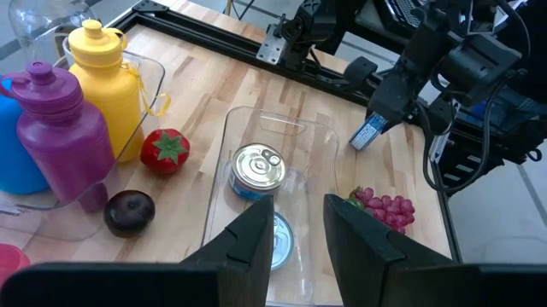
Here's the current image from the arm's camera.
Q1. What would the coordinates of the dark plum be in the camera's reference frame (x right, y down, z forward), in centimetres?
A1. (-17.1, 6.5, 32.0)

